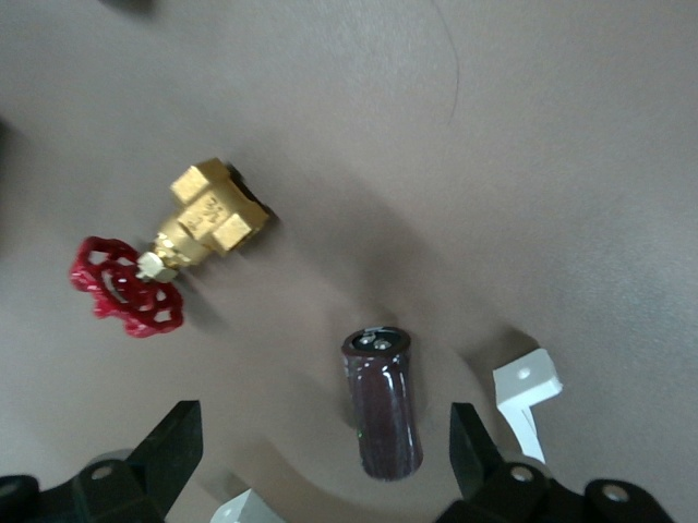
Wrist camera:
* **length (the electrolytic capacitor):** 7 cm
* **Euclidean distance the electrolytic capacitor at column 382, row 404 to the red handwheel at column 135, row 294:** 11 cm
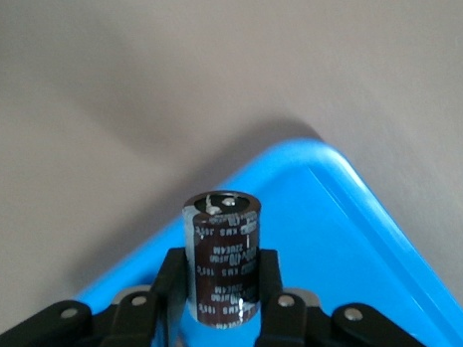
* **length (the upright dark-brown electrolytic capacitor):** 5 cm
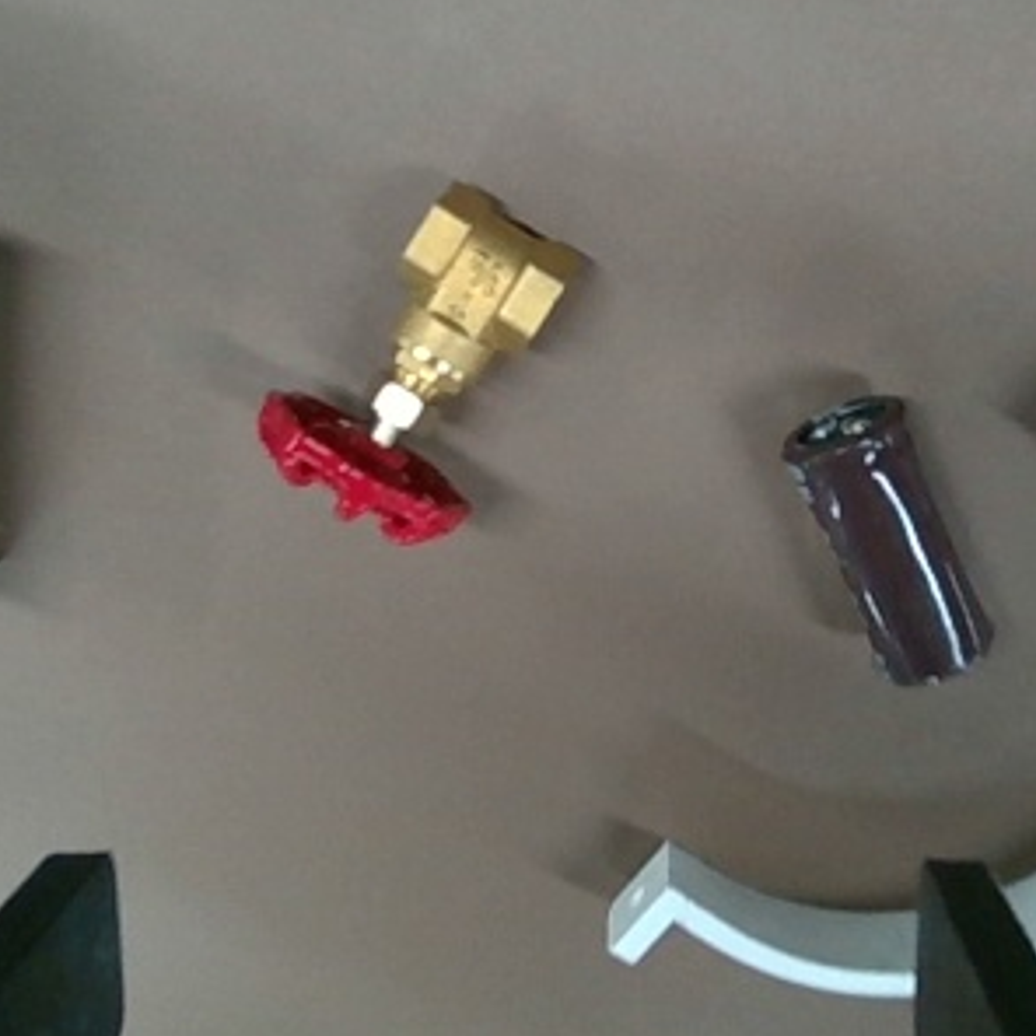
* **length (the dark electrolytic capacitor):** 7 cm
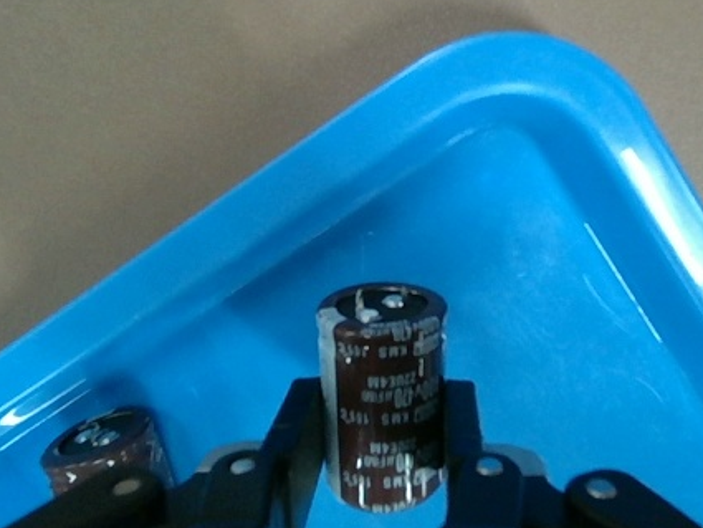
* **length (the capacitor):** 5 cm
